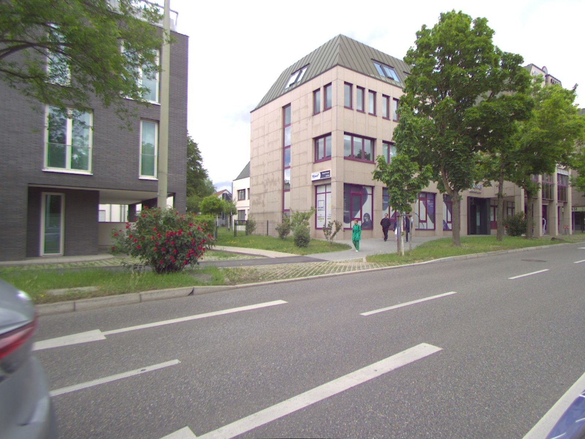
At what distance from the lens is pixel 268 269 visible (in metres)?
11.0

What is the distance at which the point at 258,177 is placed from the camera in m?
32.1

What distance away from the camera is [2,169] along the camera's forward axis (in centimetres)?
1383

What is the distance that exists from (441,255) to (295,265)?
565 cm

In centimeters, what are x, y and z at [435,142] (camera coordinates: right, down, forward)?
(718, -371, 1797)

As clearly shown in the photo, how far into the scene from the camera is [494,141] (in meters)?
19.4

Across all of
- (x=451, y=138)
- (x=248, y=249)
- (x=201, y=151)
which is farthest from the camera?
(x=201, y=151)

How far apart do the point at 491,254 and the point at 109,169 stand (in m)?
16.8

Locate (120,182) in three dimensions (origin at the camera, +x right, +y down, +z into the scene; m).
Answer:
(-7.57, -1.59, 16.15)

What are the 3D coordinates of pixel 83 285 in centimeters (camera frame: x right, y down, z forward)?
(-416, 127, 735)

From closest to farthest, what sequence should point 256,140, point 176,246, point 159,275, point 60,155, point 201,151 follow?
point 159,275 → point 176,246 → point 60,155 → point 256,140 → point 201,151

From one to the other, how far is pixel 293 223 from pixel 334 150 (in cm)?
590

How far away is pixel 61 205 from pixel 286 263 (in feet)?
35.6

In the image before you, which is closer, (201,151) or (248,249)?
(248,249)

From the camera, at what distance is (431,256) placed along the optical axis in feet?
44.5

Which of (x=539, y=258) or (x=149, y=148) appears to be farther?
(x=149, y=148)

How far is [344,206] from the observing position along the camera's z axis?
2415 centimetres

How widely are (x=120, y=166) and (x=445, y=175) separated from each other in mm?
15474

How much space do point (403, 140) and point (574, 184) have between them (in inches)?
1352

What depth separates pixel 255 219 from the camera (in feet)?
106

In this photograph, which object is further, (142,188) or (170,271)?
(142,188)

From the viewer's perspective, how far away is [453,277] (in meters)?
9.29

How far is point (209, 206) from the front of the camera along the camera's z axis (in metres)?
33.1
